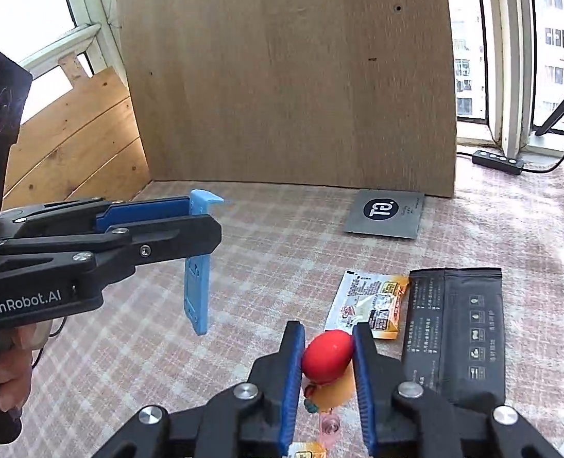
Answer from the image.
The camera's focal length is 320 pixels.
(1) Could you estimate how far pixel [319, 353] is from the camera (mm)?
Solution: Roughly 102 mm from the viewpoint.
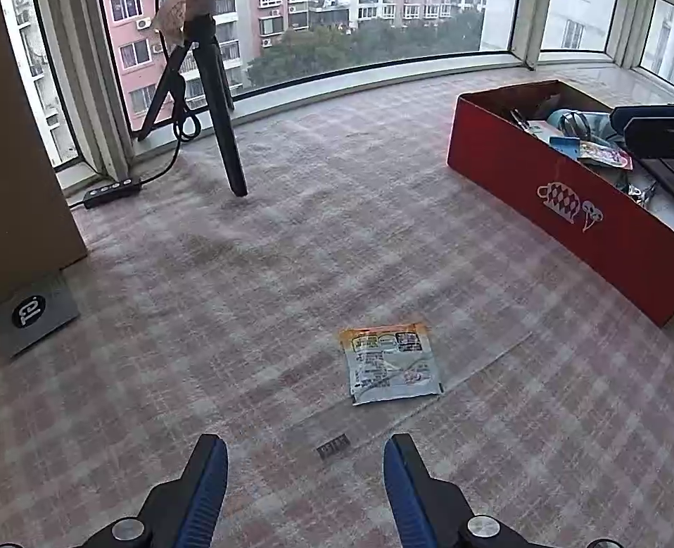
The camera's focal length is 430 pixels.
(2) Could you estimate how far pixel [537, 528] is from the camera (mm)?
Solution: Roughly 208 mm from the viewpoint.
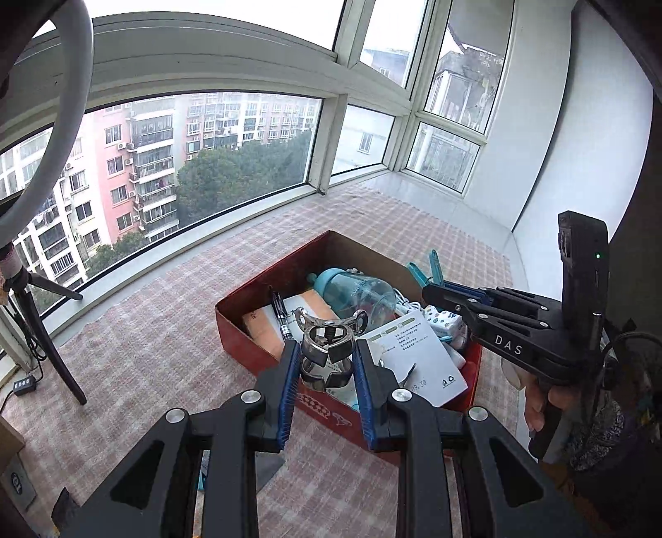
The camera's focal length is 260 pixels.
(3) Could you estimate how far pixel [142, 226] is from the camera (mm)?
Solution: Roughly 380 mm from the viewpoint.
